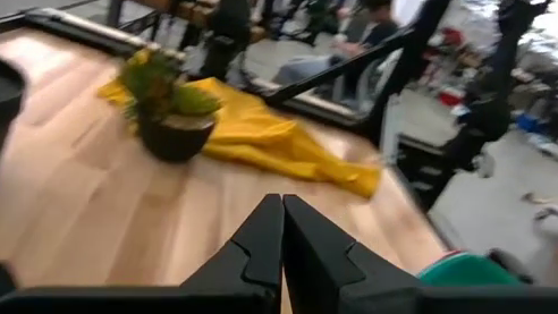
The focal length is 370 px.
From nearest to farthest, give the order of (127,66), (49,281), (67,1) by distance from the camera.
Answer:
(49,281) < (127,66) < (67,1)

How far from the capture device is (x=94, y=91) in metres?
0.53

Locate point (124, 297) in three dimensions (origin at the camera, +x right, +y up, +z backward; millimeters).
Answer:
(-15, -13, -34)

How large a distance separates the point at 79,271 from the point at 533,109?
19.659 feet

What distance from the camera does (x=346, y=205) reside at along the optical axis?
52.8 cm

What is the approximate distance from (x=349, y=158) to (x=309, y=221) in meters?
0.62

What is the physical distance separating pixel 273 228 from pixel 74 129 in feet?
1.39

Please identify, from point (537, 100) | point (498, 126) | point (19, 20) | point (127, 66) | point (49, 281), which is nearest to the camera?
point (49, 281)

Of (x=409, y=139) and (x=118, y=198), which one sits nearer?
(x=118, y=198)

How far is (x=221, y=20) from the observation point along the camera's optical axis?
0.69 meters

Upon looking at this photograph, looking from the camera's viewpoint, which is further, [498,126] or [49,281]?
[498,126]

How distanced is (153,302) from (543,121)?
20.088 feet

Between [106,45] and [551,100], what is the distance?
5.79m

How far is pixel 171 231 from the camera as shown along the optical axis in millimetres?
346

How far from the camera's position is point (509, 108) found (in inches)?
32.97

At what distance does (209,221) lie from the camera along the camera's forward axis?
380 millimetres

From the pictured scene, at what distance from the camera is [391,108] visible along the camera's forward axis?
78.3cm

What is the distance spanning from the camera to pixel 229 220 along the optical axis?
0.39 metres

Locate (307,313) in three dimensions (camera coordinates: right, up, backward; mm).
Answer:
(6, -33, -79)

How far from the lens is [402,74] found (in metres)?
0.77

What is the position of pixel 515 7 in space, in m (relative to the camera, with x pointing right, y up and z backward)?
(0.510, 0.324, -0.817)

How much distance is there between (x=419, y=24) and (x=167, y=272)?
2.145 feet

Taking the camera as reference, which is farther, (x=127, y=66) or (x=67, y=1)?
(x=67, y=1)
